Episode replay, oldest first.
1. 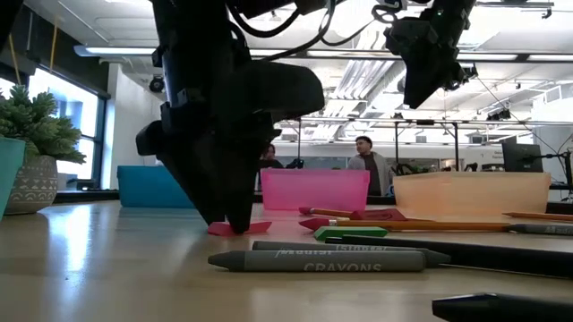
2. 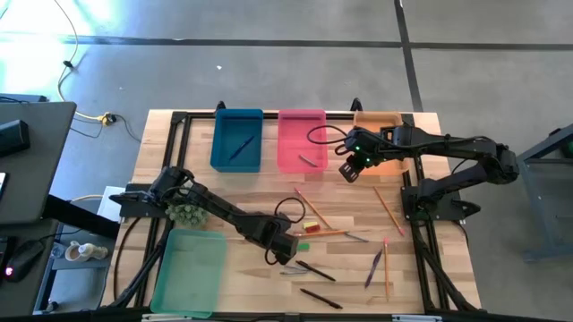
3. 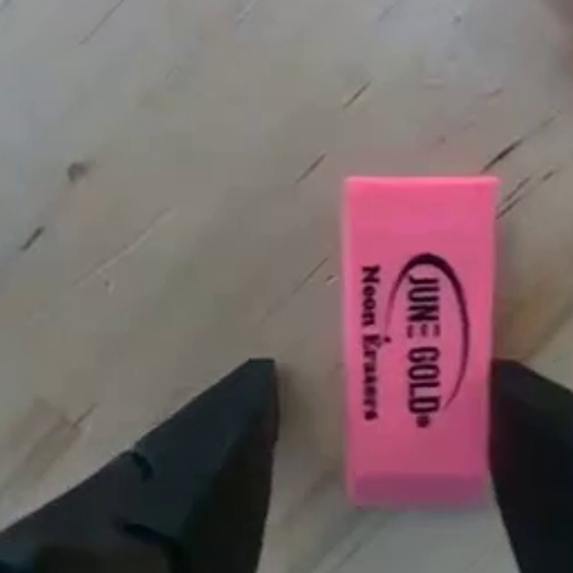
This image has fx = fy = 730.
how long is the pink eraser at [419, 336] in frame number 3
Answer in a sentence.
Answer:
The longest visible dimension of the pink eraser at [419, 336] in frame number 3 is 4.6 centimetres.
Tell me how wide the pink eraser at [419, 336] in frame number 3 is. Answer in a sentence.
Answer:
The pink eraser at [419, 336] in frame number 3 is approximately 2.0 centimetres in width.
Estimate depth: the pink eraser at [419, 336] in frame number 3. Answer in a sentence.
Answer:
In camera coordinates, the pink eraser at [419, 336] in frame number 3 has a depth of 9.8 centimetres.
